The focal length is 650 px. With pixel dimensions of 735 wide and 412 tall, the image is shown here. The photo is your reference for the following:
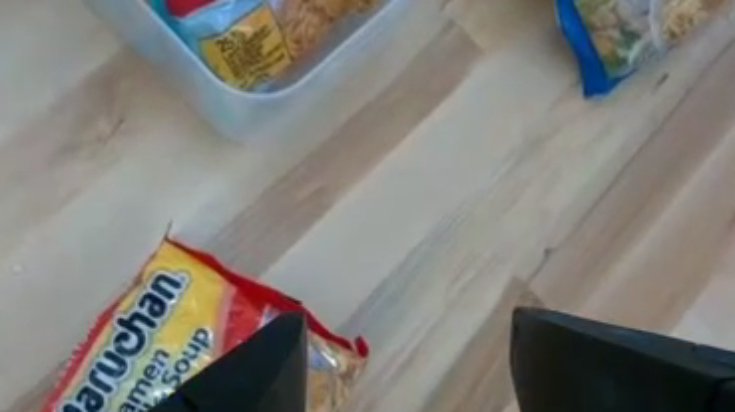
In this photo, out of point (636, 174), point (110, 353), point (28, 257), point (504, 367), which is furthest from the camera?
point (636, 174)

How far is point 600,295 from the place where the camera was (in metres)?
0.345

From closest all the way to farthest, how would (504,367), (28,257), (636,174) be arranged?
1. (28,257)
2. (504,367)
3. (636,174)

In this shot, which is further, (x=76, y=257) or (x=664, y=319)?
(x=664, y=319)

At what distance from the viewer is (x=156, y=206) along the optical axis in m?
0.307

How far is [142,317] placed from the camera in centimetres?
27.0

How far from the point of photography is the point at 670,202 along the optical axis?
37.0 cm

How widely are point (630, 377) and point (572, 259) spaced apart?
0.284 meters

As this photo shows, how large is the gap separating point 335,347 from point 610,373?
0.704 feet

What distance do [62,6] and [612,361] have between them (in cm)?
32.9

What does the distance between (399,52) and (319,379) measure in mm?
183

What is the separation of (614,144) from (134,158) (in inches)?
10.27

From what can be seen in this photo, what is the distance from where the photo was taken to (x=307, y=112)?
337mm

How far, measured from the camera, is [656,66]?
1.287ft

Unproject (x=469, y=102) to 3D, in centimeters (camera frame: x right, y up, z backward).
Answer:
(5.5, 5.6, -35.9)

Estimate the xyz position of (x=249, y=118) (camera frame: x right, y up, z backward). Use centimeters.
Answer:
(-5.5, 4.1, -30.2)

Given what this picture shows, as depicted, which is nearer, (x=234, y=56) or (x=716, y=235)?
(x=234, y=56)

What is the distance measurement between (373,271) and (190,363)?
0.327 ft

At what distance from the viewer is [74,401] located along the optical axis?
24.7 cm

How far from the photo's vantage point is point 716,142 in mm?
387

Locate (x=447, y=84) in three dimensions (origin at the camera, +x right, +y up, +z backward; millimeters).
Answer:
(43, 66, -358)

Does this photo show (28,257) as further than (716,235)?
No

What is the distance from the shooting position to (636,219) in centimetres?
36.2
